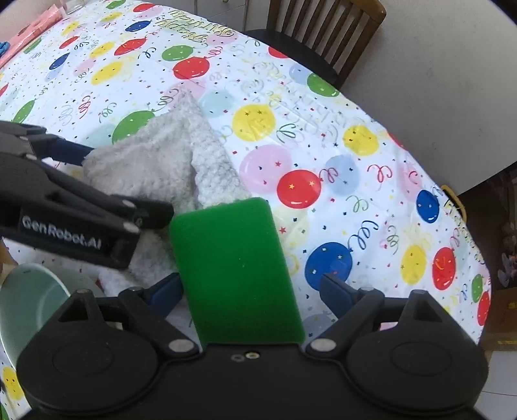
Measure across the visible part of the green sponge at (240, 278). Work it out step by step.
Actual size ≈ 6.4 cm
Endpoints: (185, 293), (286, 266)
Size in the image = sqrt((286 - 185)^2 + (293 - 266)^2) = 105 px
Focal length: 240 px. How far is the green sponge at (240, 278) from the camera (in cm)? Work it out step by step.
Distance = focal length * actual size / size in the image = 240 * 6.4 / 105 = 14.6 cm
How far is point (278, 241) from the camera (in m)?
0.151
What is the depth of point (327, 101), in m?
0.236
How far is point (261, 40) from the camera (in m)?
0.712
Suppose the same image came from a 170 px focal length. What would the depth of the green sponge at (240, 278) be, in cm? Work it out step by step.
Distance = focal length * actual size / size in the image = 170 * 6.4 / 105 = 10.4 cm
